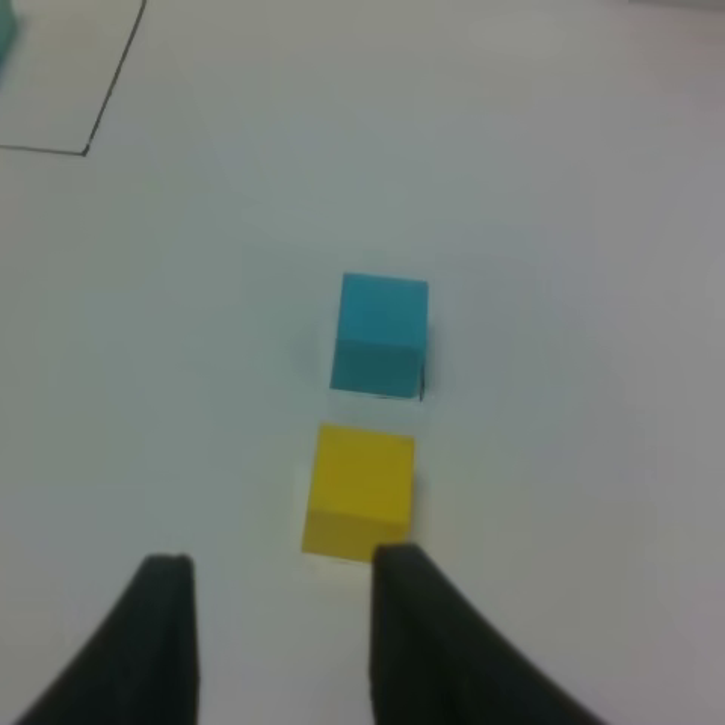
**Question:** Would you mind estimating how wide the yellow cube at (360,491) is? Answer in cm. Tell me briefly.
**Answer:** 4.0 centimetres, roughly.

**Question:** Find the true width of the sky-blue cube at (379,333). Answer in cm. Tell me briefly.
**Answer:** 4.0 centimetres wide.

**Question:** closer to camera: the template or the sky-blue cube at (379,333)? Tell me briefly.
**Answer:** The sky-blue cube sits closer.

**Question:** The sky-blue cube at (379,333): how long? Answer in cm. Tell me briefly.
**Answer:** 5.7 centimetres.

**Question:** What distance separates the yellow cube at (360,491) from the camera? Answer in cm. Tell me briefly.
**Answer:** It's about 36.3 centimetres away.

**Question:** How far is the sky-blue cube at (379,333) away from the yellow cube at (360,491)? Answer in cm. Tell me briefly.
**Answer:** They're about 8.2 centimetres apart.

